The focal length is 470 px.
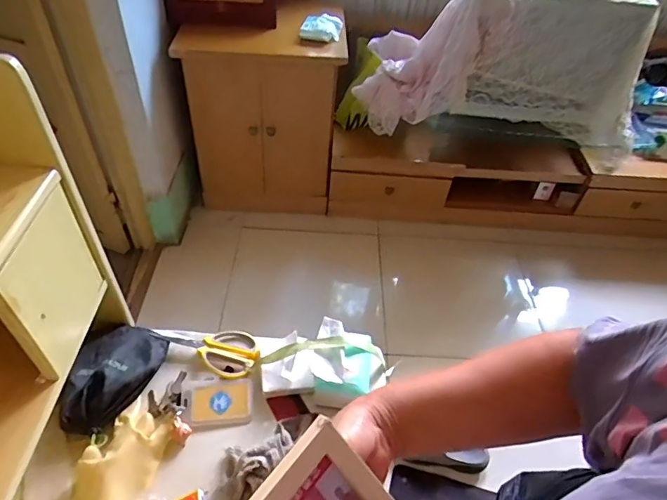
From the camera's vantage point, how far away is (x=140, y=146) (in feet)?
5.84

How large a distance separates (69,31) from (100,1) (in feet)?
0.45

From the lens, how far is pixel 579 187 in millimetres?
2067

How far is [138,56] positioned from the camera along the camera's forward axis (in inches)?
68.18

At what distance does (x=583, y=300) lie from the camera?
2570 mm

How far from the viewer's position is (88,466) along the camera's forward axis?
0.67 meters

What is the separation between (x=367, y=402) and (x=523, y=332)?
8.442 feet

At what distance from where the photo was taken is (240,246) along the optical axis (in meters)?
2.25

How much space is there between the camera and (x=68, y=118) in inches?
63.36

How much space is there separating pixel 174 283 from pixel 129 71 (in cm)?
104.9

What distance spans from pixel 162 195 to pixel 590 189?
1.83m

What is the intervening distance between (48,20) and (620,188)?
87.53 inches

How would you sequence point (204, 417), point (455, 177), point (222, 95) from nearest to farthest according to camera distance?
1. point (204, 417)
2. point (222, 95)
3. point (455, 177)

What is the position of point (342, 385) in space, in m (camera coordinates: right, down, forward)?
(0.015, 0.217, 0.754)

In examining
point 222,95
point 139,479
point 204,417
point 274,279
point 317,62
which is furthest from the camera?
point 274,279

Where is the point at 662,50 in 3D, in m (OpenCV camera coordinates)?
(1.342, -0.812, 1.924)

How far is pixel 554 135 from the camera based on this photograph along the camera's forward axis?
6.086ft

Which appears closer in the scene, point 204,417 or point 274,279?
point 204,417

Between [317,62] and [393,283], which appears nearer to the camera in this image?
[317,62]

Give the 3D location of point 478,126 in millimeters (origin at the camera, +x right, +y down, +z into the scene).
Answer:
(573, -487, 1865)

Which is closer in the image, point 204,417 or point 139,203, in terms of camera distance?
point 204,417

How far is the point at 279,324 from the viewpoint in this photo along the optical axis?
2.49 metres

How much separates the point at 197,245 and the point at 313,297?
0.64m
